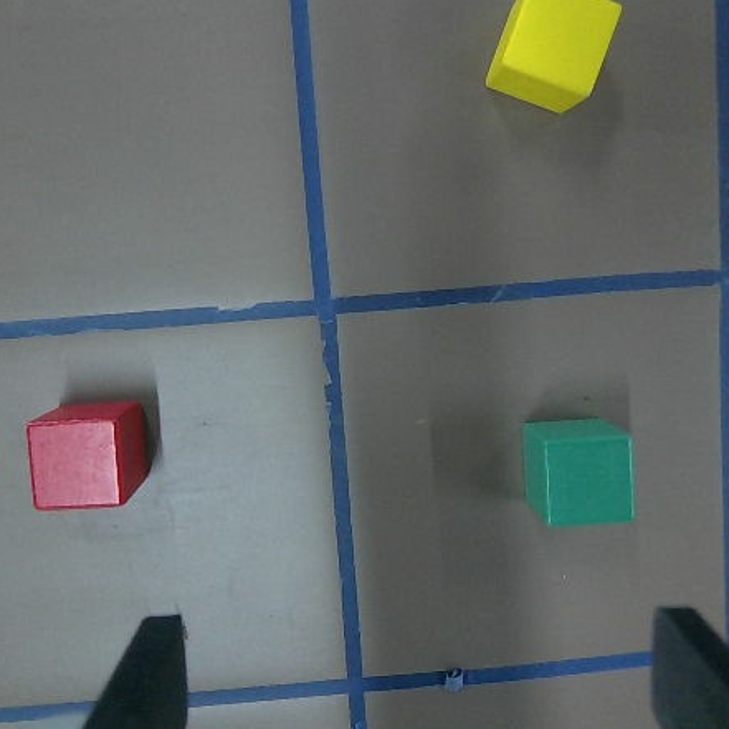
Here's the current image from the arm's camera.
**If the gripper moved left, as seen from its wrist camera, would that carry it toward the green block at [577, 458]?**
No

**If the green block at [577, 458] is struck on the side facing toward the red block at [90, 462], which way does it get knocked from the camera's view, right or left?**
Right

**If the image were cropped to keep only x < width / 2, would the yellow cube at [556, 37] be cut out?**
Yes

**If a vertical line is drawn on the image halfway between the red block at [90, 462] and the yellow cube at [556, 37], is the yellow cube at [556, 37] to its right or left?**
Right

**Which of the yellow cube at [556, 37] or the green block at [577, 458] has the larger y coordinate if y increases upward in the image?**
The yellow cube

